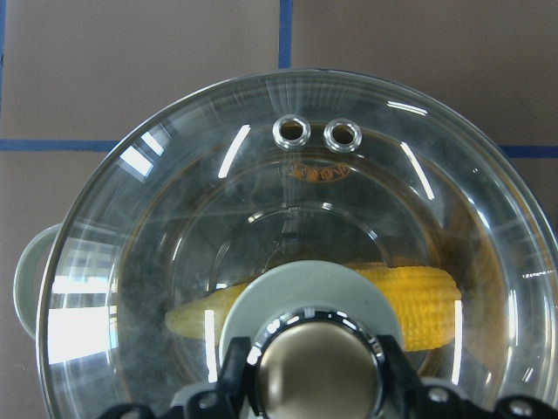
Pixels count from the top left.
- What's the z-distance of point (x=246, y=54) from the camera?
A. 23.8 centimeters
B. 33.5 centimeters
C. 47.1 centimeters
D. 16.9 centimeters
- B.
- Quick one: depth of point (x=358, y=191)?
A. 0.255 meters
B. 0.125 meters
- A.
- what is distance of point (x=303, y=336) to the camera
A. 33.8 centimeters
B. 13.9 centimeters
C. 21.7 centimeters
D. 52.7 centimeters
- B.
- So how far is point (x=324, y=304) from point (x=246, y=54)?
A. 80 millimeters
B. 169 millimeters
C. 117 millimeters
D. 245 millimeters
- D.
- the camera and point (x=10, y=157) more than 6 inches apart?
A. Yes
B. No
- A.
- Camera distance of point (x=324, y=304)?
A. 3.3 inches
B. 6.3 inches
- B.
